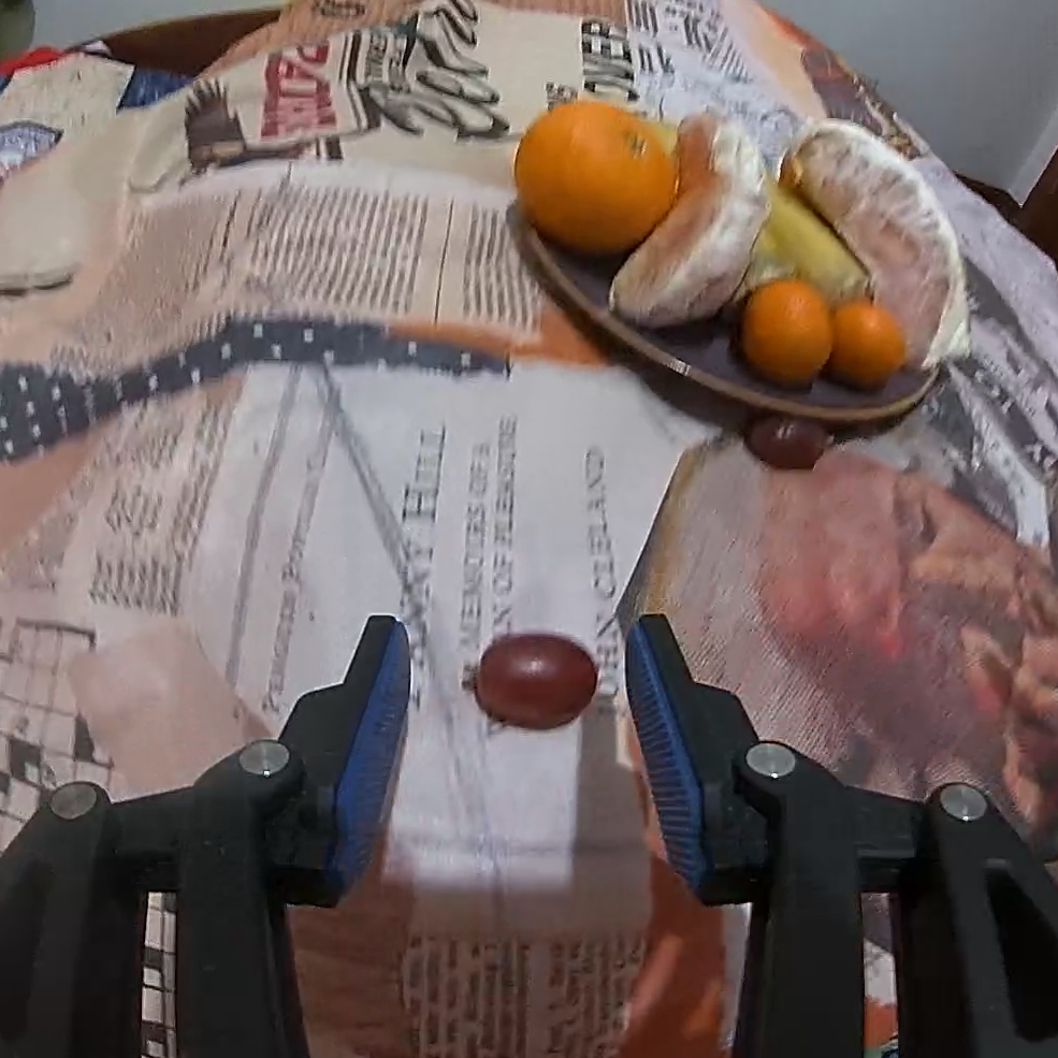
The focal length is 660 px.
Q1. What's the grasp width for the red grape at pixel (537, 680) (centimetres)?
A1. 2.8

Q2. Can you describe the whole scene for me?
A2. A surface is covered with a cloth printed with newspaper-style text and pictures, and a dark plate of citrus and other fruit sits toward the upper right. Two dark red, grape-like fruits lie on the cloth, one close to the plate and one between the jaws of a black gripper with blue pads. Plain pale walls are visible in the upper corners.

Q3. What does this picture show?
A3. A black gripper with blue pads is poised around a small dark red fruit on a cloth printed with newspaper-style text and pictures, with a plate of fruit nearby.

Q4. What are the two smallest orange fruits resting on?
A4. They are resting on the dark plate.

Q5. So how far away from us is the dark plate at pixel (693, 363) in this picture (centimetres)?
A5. 21.9

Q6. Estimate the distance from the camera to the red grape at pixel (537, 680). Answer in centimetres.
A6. 13.7

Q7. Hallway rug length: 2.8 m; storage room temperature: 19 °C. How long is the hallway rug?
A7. 2.8 m

